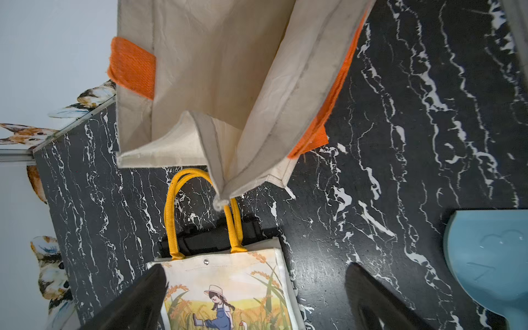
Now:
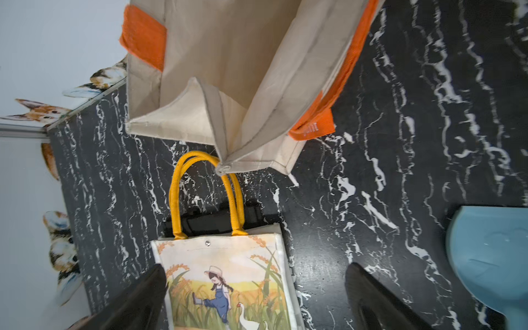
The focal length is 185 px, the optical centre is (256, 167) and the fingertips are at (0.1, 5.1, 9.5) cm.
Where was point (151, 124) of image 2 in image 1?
[144, 155]
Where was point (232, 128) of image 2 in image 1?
[226, 154]
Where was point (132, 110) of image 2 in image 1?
[123, 142]
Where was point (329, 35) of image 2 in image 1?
[320, 61]
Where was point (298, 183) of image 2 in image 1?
[295, 195]
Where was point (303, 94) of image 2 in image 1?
[298, 120]
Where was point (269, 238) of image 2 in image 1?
[268, 254]
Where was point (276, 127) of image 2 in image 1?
[272, 153]
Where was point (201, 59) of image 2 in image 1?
[193, 83]
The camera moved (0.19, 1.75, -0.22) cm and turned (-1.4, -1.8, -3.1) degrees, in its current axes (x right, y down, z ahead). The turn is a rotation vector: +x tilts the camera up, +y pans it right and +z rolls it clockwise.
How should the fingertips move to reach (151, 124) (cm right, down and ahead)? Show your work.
Match in image 1: (144, 155)
Lens distortion: small, but non-square pixels can throw off triangulation
Estimated depth ≈ 17.0 cm
Right of the camera ≈ -9.6 cm
Down from the camera ≈ -3.7 cm
From the fingertips = (right, down, depth) - fingertips = (-9.6, -3.7, 17.0) - (0.1, 5.1, 9.5) = (-9.7, -8.8, 7.5) cm
If I closed now, would that point be between the fingertips? no
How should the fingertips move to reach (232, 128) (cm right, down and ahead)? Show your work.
Match in image 1: (226, 154)
Lens distortion: small, but non-square pixels can throw off triangulation
Estimated depth ≈ 17.0 cm
Right of the camera ≈ -2.2 cm
Down from the camera ≈ -3.3 cm
From the fingertips = (right, down, depth) - fingertips = (-2.2, -3.3, 17.0) - (0.1, 5.1, 9.5) = (-2.3, -8.4, 7.5) cm
If I closed now, would that point be between the fingertips? no
